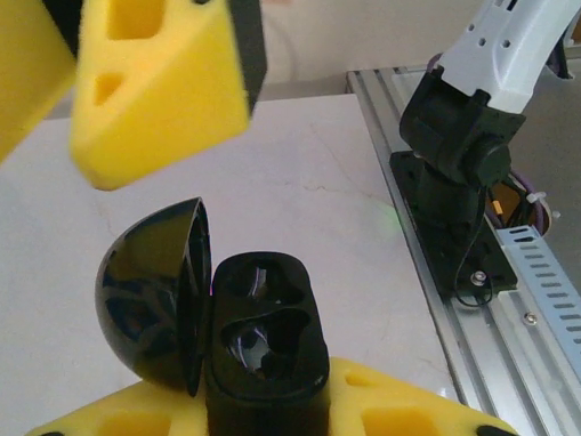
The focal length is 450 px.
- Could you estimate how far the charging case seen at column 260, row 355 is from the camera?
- Maybe 7.7 cm.
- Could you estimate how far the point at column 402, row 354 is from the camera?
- Maybe 37.2 cm.
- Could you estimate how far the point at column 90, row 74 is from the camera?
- Maybe 7.5 cm.
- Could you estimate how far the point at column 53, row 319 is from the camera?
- Maybe 40.2 cm.
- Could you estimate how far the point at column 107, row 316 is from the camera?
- Maybe 6.6 cm.
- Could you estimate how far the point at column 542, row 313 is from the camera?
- Maybe 39.5 cm.
